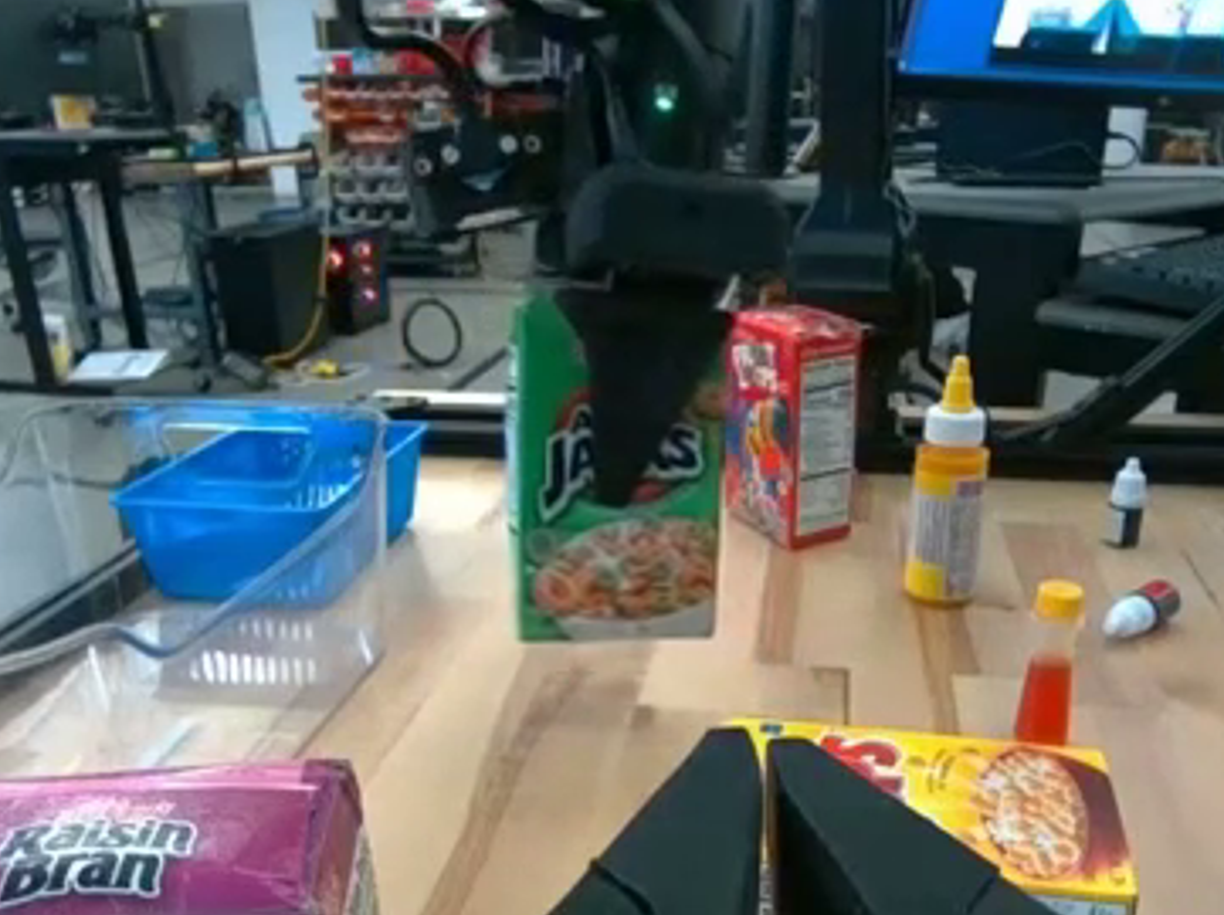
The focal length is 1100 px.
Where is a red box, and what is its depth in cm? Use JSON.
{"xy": [798, 343], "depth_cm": 59.8}
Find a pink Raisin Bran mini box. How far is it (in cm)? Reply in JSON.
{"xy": [164, 886], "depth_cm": 17.7}
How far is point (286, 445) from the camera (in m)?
0.639
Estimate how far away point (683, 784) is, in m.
0.092
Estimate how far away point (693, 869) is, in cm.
7.5
